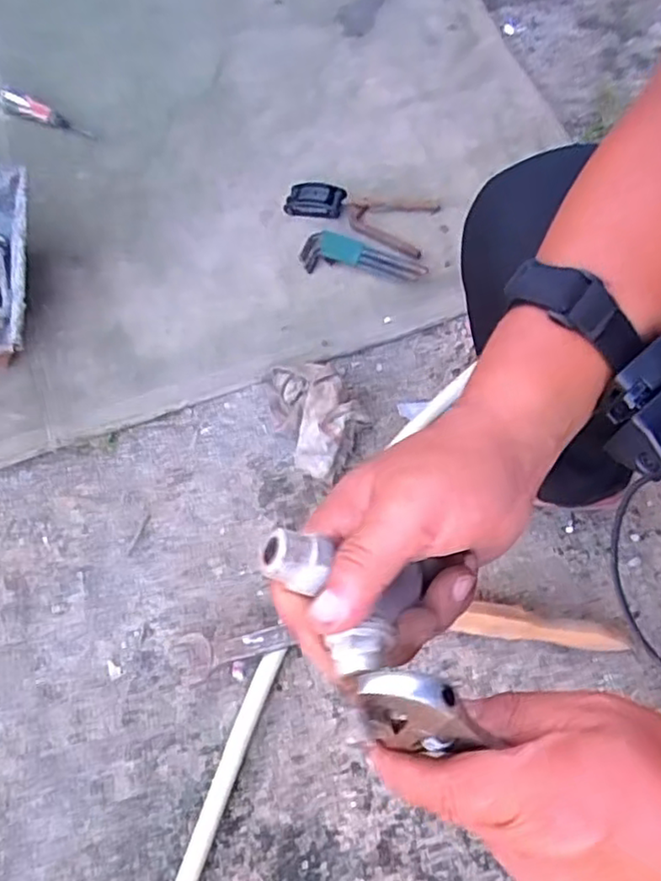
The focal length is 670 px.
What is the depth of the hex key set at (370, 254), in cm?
97.1
